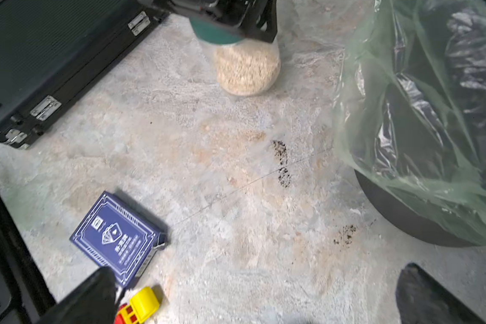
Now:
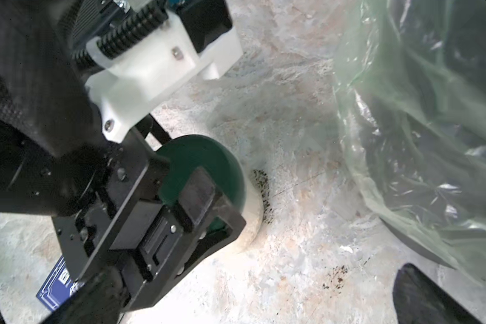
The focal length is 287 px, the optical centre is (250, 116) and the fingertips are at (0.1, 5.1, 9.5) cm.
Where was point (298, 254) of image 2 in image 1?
[312, 214]
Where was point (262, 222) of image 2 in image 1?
[281, 185]
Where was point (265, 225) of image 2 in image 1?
[282, 189]
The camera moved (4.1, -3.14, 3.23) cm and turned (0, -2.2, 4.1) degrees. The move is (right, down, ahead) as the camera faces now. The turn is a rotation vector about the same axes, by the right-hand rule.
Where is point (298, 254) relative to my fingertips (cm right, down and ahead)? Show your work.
Match in image 1: (312, 214)
Lens distortion: small
With the camera's turn undone = (312, 214) rotated by (0, 2.2, -4.1) degrees = (331, 210)
Shift in y = 210 − 254 = -44 px
Pixels from centre = 210 − 116 = 94 px
Depth = (focal length × move down − pixels from centre × move ahead) / shift = (287 × (-3.14) − 94 × 3.23) / (-44) = (-901.18 − 303.62) / (-44) = -1204.8 / (-44) = 27.4 cm
Right of the camera ≈ 4.5 cm
Down from the camera ≈ 12.2 cm
From the fingertips = (right, down, depth) − fingertips = (4.5, 12.2, 27.4) − (0.1, 5.1, 9.5) = (4.4, 7.1, 17.9) cm
If I closed now, would that point be between the fingertips? no
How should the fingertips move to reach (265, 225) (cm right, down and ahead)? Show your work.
Match in image 1: (282, 189)
Lens distortion: small
With the camera's turn undone = (282, 189) rotated by (0, 2.2, -4.1) degrees = (298, 187)
Shift in y = 187 − 225 = -38 px
Pixels from centre = 187 − 116 = 71 px
Depth = (focal length × move down − pixels from centre × move ahead) / shift = (287 × (-3.14) − 71 × 3.23) / (-38) = (-901.18 − 229.33) / (-38) = -1130.51 / (-38) = 29.8 cm
Right of the camera ≈ 1.5 cm
Down from the camera ≈ 10.5 cm
From the fingertips = (right, down, depth) − fingertips = (1.5, 10.5, 29.8) − (0.1, 5.1, 9.5) = (1.4, 5.4, 20.3) cm
If I closed now, would that point be between the fingertips? no
